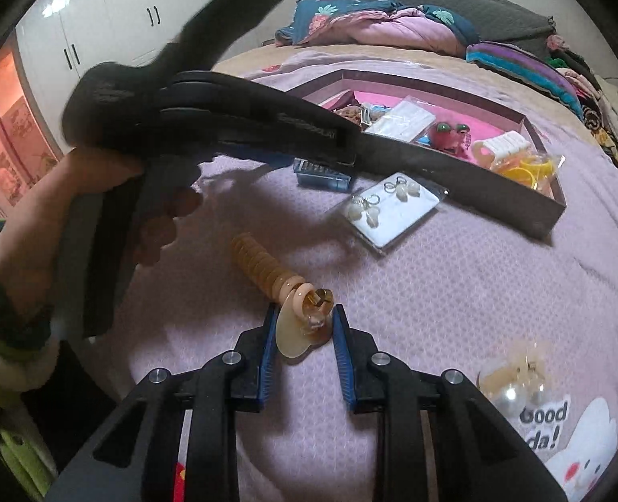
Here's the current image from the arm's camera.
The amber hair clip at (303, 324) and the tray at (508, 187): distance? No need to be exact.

Measured point to point, the amber hair clip at (303, 324) and the tray at (508, 187) are 163 millimetres apart.

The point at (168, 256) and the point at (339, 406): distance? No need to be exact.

Measured point to point, the point at (168, 256) and the point at (339, 406) are 150 millimetres apart.

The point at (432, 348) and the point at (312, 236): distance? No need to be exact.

Measured point to point, the point at (432, 348) and the point at (312, 236) are 99 millimetres apart.

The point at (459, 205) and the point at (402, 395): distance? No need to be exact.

Measured point to point, the point at (459, 205) and the point at (402, 395) are 153 millimetres apart.

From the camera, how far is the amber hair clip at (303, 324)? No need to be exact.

Seen from the camera, the amber hair clip at (303, 324) lies at a depth of 109 millimetres.

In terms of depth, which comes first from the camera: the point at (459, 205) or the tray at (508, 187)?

Between the tray at (508, 187) and the point at (459, 205), the nearer to the camera turns out to be the tray at (508, 187).

